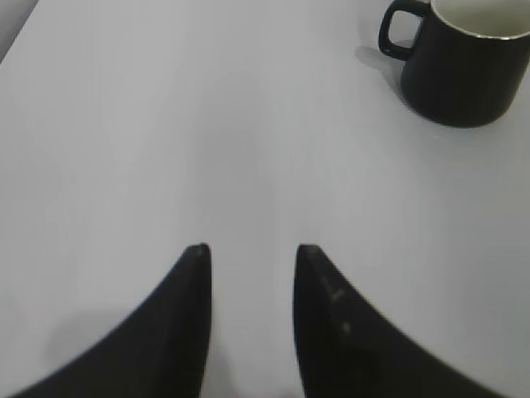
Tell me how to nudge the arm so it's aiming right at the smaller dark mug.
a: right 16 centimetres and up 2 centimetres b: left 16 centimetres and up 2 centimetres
a
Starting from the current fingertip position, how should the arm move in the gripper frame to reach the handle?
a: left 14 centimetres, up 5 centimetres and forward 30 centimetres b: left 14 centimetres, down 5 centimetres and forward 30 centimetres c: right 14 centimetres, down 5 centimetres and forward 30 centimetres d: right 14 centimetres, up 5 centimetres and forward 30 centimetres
d
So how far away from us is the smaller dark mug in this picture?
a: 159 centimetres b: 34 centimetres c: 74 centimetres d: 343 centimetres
b
